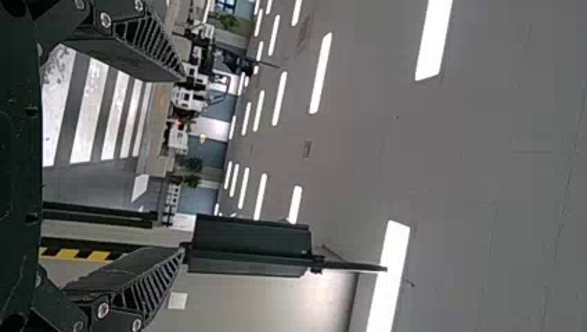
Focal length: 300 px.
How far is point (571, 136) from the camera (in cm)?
136.9
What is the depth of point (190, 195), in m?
11.069
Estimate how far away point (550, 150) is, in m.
1.440
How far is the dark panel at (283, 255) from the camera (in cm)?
178.9
